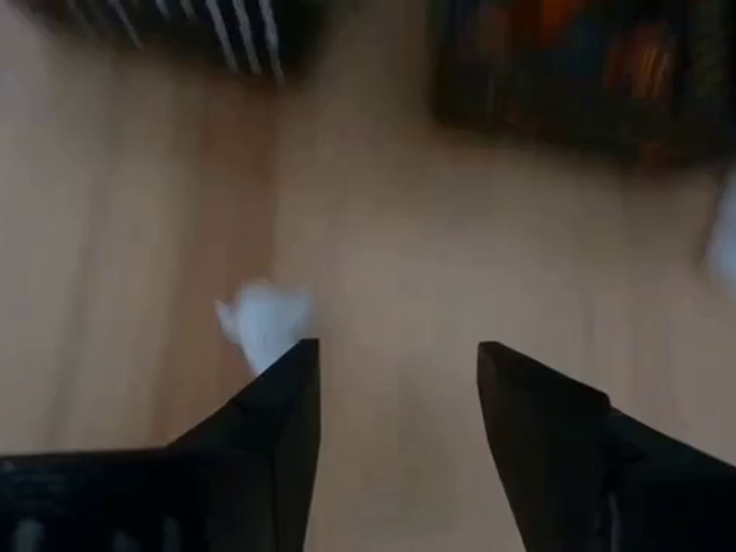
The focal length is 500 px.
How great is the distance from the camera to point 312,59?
0.157 meters

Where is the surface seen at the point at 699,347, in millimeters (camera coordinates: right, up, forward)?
(103, -22, 151)

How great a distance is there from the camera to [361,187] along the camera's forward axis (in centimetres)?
14.9

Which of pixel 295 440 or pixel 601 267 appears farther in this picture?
pixel 601 267

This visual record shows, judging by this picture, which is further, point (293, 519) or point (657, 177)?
point (657, 177)

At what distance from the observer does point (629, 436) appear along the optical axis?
0.067m

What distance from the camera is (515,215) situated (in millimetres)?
153

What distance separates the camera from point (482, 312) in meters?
0.145

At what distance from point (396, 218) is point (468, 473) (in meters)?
0.075

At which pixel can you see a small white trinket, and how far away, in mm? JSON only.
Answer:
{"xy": [262, 319], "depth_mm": 137}

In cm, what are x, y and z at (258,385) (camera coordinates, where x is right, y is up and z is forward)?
(-1.8, -1.8, 8.0)

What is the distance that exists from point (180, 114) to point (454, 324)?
102 mm

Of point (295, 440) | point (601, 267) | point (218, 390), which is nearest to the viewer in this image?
point (295, 440)

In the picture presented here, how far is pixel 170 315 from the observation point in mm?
134

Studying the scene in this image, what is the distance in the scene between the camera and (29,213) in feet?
0.446

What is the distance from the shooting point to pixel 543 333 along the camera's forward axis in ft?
0.479

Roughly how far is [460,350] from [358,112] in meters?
0.079

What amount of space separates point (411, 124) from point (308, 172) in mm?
36
